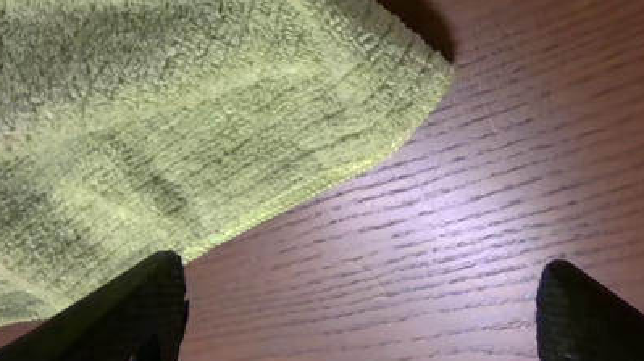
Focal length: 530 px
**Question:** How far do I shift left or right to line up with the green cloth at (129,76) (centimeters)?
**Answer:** 7 cm to the left

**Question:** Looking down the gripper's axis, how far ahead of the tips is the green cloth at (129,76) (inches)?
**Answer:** Roughly 3 in

